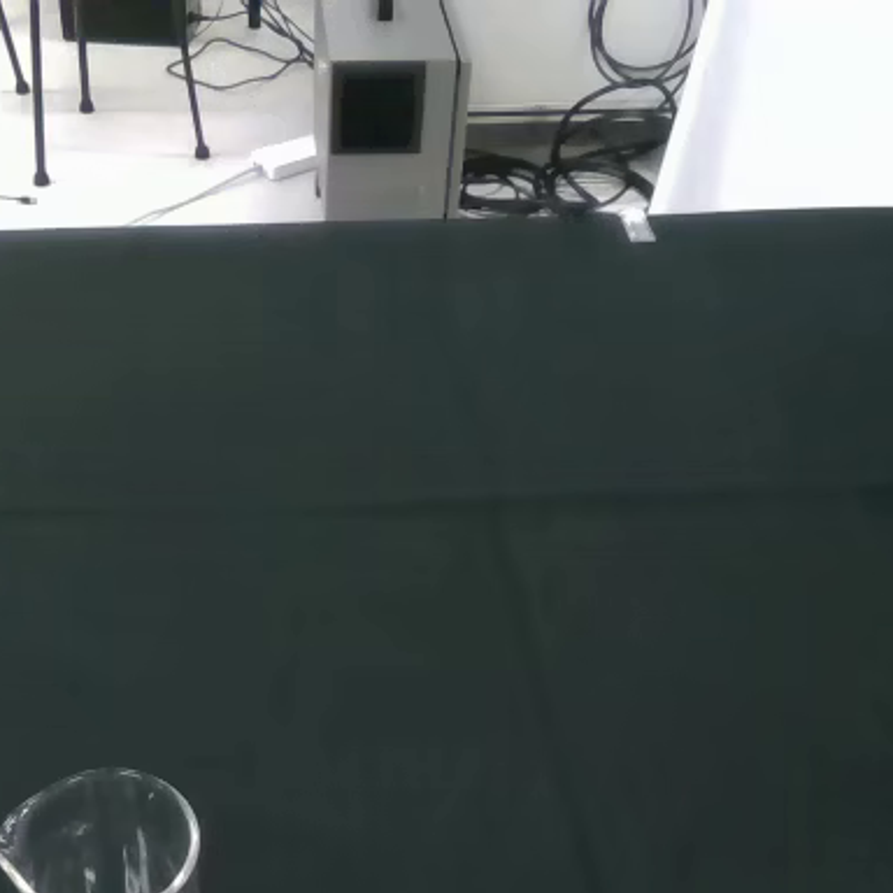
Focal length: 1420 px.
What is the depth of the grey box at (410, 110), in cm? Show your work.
Real span ≈ 24.0 cm
Opposite edges: (317, 110), (466, 110)
Apparent span = 466 − 317 = 149 px
Depth = focal length × real span ÷ apparent span = 1420 × 24.0 ÷ 149 = 228.7 cm
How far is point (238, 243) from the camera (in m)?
1.034
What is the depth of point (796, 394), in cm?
88.9
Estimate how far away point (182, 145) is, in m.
2.859
